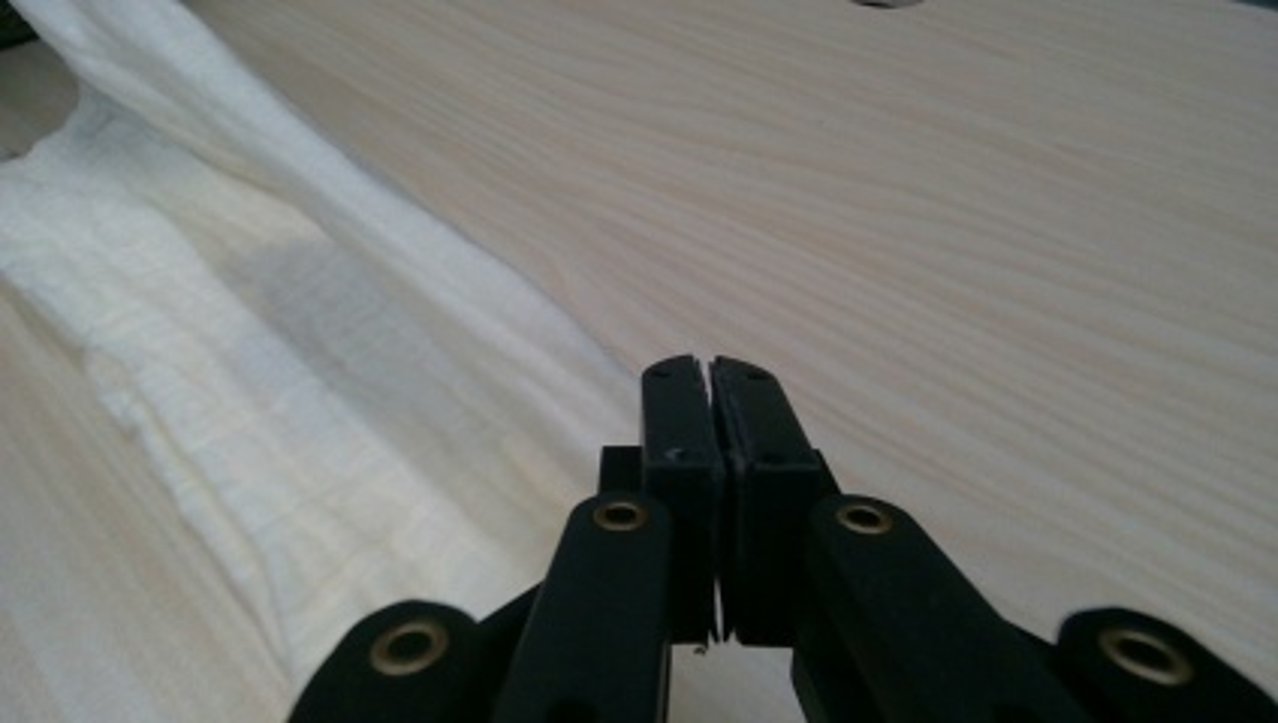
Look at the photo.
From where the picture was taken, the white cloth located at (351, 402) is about 182 mm away.
